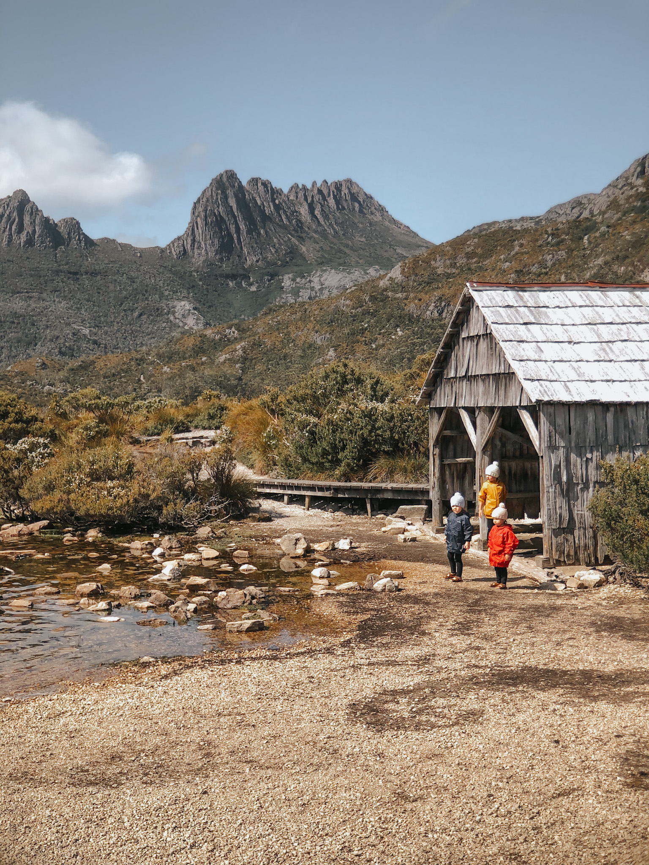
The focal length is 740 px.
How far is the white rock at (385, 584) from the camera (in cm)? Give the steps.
Edge pixels: (372, 586), (398, 585)
Real size ≈ 38.4 cm
Apparent size = sqrt((398 - 372)^2 + (586 - 585)^2) = 26 px
Distance from the camera = focal length * real size / apparent size = 740 * 38.4 / 26 = 1092.9 cm
